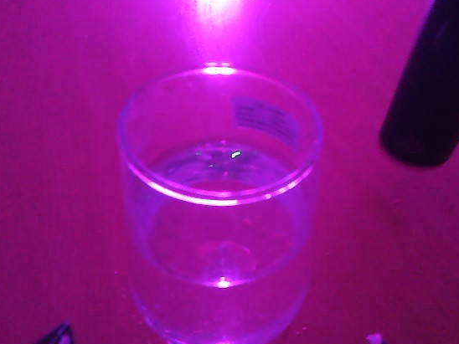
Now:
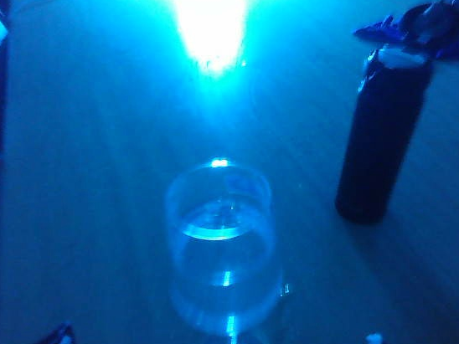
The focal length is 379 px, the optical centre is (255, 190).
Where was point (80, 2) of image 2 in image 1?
out of view
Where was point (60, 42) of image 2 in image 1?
out of view
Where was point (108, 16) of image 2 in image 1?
out of view
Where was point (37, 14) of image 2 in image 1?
out of view
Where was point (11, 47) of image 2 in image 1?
out of view
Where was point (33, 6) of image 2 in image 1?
out of view
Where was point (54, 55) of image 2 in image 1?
out of view
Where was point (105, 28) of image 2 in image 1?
out of view
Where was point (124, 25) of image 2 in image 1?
out of view
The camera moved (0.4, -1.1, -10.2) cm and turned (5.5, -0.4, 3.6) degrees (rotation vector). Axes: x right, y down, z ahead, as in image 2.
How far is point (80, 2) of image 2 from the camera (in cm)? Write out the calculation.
Same point in image 1: out of view, so can't triangulate
Depth ≈ 101.9 cm
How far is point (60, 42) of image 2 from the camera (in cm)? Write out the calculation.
Same point in image 1: out of view, so can't triangulate
Depth ≈ 85.1 cm
